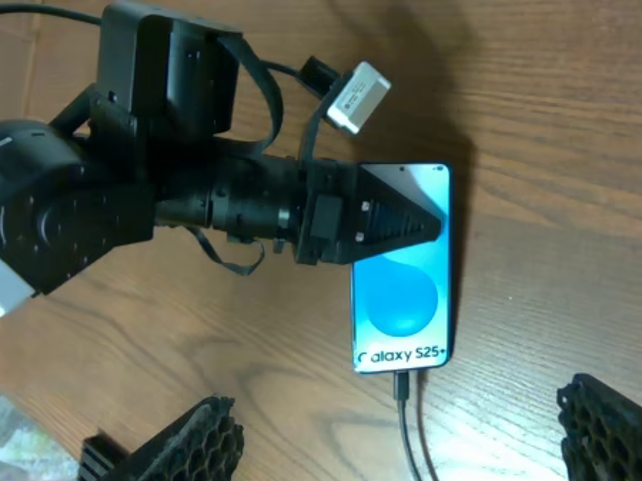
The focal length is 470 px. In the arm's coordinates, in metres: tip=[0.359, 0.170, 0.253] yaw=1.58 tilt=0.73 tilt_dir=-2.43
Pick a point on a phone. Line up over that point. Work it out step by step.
Phone: at (401, 279)
Spot straight below the gripper: (572, 339)
Gap right in the picture: about -0.115 m
Gap up in the picture: about 0.042 m
Picture right, in the arm's axes = (cos(yaw), sin(yaw)) = (cos(1.58), sin(1.58)) = (-0.009, 1.000)
Picture up, in the arm's axes = (-sin(yaw), cos(yaw)) = (-1.000, -0.009)
Move = gap right * picture right + gap up * picture up = -0.115 * (-0.009, 1.000) + 0.042 * (-1.000, -0.009) = (-0.041, -0.115) m
Goal = tip + move = (0.359, 0.170) + (-0.041, -0.115) = (0.318, 0.055) m
Distance to move = sqrt((-0.041)^2 + (-0.115)^2) = 0.122 m
Already lined up (within 0.02 m)? 0.122 >= 0.02, so no
